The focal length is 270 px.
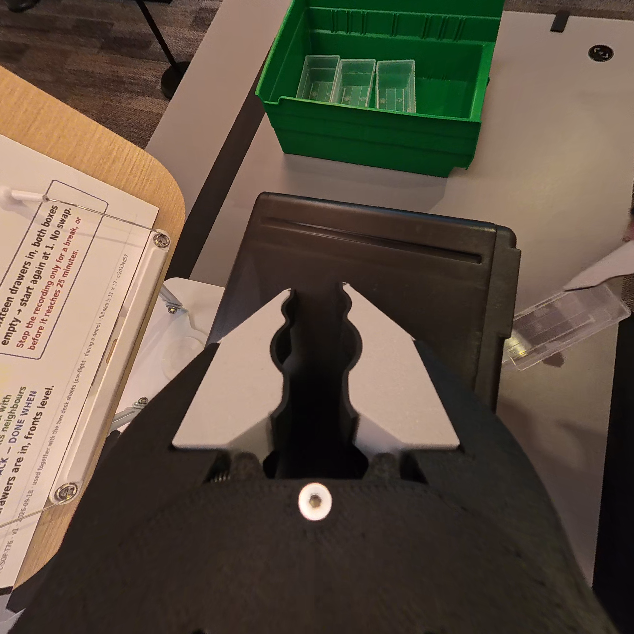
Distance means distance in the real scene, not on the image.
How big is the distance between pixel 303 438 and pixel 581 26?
76.0 cm

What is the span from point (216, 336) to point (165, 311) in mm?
287

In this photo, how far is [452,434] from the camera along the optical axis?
65mm

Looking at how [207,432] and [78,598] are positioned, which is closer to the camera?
[78,598]

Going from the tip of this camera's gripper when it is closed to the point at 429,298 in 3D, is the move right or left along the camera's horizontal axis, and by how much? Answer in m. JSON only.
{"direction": "right", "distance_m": 0.062}

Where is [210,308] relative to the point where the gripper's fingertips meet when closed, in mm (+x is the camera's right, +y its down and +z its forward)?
(-156, 3, 237)

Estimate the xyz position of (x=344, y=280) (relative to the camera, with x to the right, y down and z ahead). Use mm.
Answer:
(16, -21, 153)

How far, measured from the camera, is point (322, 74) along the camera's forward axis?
0.447 meters

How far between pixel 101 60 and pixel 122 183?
2.228 m

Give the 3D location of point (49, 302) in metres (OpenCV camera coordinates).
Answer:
(-0.190, -0.010, 0.189)

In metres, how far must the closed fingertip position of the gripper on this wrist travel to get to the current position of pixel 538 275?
0.360

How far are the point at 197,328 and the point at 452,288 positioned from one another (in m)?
0.342

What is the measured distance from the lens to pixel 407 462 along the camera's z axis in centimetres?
6.2

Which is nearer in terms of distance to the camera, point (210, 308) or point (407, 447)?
point (407, 447)

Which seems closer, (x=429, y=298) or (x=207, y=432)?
(x=207, y=432)

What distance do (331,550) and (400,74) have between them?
1.902ft

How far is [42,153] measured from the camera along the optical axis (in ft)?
0.627

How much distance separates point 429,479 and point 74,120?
1.036 feet

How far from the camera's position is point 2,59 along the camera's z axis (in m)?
1.656

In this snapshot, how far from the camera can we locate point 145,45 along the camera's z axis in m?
1.551

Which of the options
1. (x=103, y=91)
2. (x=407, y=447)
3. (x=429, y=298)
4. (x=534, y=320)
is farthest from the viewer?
(x=103, y=91)

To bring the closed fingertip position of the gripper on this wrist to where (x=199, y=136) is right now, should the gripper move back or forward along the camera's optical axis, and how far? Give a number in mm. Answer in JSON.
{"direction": "forward", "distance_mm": 319}

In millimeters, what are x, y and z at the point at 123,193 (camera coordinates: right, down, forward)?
(-158, -101, 218)

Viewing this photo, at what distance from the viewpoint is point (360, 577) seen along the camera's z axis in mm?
41

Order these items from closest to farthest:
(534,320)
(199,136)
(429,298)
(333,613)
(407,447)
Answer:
(333,613) → (407,447) → (429,298) → (534,320) → (199,136)

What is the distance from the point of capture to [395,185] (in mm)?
408

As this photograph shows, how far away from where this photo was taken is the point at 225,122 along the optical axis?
0.472 m
